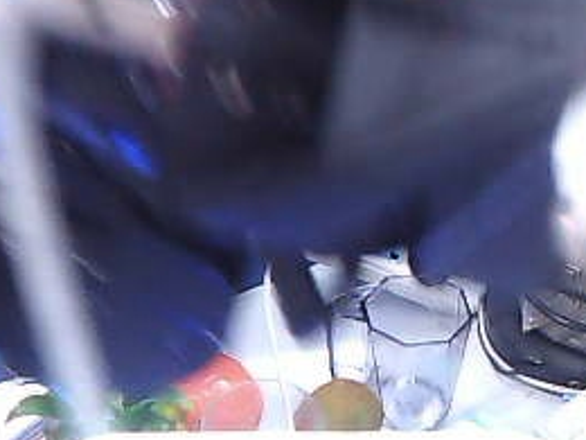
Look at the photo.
extra depth of the spot at (251, 231) over the spot at (512, 102)	0.040 m.
the spot at (433, 328) behind the spot at (271, 382) (depth)	0.136 m.
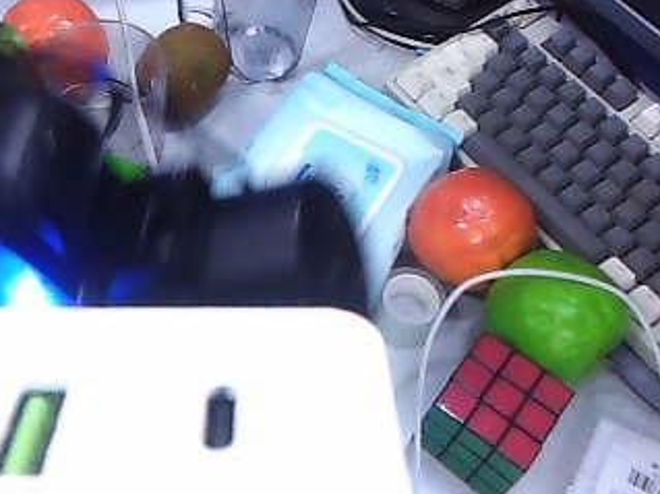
extra depth of the spot at (414, 215) over the spot at (195, 178)	0.288 m.
the spot at (503, 73) behind the spot at (201, 222) (depth)	0.375 m.
